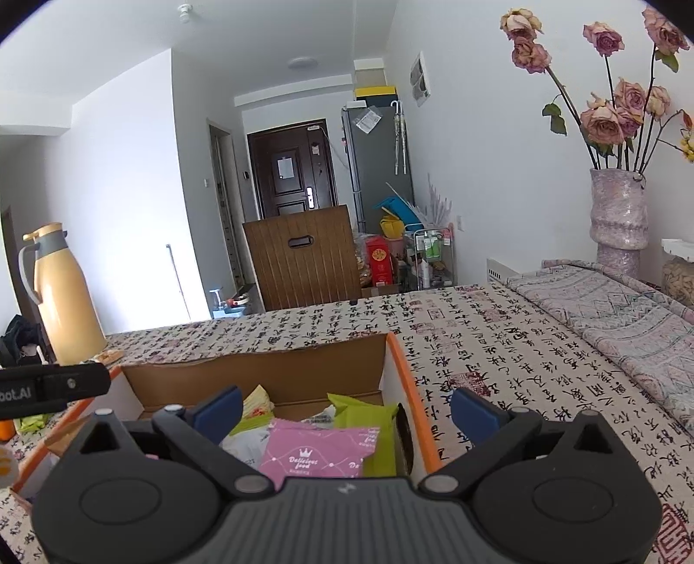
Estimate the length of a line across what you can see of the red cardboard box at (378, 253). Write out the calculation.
Actual size ≈ 30.8 cm
Opposite edges: (375, 235), (384, 285)
Apparent size = √((384 - 375)² + (285 - 235)²) = 51 px
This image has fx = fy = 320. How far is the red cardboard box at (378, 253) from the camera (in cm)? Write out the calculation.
Distance from the camera = focal length · actual size / apparent size = 320 · 30.8 / 51 = 193.3 cm
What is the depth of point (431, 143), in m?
1.97
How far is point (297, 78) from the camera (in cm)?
343.0
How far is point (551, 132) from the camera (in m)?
0.71
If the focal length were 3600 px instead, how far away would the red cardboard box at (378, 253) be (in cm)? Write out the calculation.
Distance from the camera = focal length · actual size / apparent size = 3600 · 30.8 / 51 = 2174.1 cm
